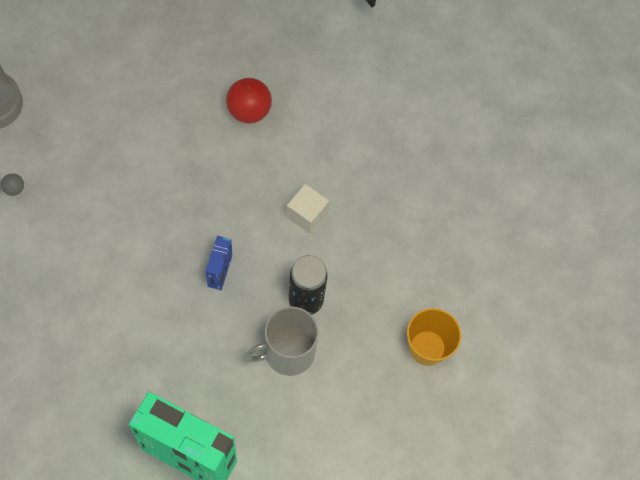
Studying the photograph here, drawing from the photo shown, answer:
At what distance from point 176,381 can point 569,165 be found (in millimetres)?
817

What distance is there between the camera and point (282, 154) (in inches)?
78.41

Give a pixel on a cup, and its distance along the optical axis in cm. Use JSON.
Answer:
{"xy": [433, 336], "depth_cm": 187.1}

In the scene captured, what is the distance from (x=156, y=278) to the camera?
189.1 centimetres

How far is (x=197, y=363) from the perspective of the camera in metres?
1.838

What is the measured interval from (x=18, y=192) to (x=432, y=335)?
30.19 inches

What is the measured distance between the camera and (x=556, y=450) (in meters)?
1.811

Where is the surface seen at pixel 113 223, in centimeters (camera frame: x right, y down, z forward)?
(-36.5, -2.9, 192.5)

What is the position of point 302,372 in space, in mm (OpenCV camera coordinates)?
(-30, 224, 1838)

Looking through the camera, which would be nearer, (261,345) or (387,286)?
(261,345)

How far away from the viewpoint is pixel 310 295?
177.4 cm

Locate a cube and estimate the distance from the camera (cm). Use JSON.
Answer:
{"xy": [307, 208], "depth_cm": 189.5}

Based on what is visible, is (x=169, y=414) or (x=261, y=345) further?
(x=261, y=345)

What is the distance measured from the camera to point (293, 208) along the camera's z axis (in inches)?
74.56

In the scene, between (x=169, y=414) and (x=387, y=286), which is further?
(x=387, y=286)

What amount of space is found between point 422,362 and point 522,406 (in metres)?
0.186

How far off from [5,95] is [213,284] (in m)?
0.499

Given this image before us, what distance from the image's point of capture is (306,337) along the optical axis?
1.860m

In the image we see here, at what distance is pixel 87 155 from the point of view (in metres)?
1.972
